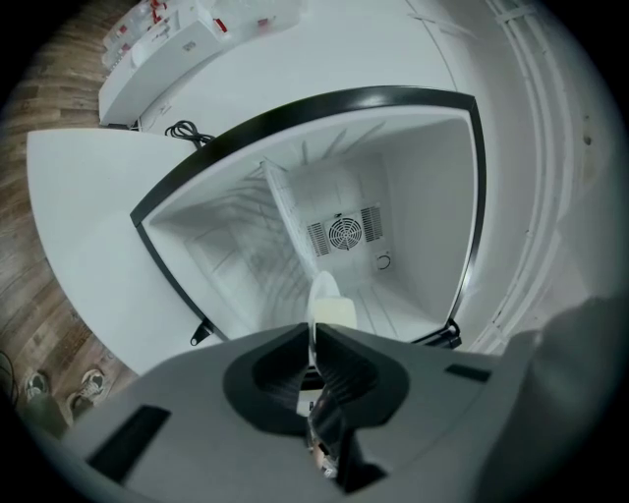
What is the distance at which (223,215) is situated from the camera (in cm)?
29.3

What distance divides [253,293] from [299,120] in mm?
341

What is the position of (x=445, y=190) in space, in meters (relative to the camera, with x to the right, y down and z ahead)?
(0.190, -0.087, 0.162)

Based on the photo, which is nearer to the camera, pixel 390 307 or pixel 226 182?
pixel 226 182

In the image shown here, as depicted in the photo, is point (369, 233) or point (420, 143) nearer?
point (420, 143)

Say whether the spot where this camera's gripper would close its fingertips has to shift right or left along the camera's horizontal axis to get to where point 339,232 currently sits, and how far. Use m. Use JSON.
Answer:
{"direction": "right", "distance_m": 0.055}

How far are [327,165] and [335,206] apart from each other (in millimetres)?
93

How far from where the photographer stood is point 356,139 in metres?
0.155

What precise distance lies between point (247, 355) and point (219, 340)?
273 mm

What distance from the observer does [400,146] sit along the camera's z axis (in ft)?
0.701

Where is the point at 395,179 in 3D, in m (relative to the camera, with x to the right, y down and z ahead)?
(0.176, -0.153, 0.276)

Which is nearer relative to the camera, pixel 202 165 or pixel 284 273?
pixel 202 165

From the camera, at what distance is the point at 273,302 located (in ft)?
1.364

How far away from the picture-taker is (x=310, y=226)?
35.1 cm

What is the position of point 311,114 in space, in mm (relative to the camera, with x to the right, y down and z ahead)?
(-2, -109, 94)

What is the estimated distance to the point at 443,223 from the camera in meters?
0.188

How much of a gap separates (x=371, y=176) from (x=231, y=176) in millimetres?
282

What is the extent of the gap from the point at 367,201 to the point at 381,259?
17.0cm

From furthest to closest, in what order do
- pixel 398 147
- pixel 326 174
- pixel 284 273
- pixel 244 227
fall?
pixel 284 273 > pixel 244 227 > pixel 326 174 > pixel 398 147

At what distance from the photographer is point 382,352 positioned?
56 mm

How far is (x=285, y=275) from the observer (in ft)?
1.341

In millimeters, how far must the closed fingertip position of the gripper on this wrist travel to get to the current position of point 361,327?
255

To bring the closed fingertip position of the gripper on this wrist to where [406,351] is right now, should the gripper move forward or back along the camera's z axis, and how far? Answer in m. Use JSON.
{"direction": "back", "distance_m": 0.057}

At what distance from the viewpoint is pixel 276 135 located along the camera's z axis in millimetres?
100

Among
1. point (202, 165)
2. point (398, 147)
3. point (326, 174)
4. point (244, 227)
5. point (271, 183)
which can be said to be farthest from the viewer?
point (244, 227)

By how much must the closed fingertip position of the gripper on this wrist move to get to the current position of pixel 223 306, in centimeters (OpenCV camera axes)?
(-16.6, 4.5, 12.1)

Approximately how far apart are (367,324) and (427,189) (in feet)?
0.988
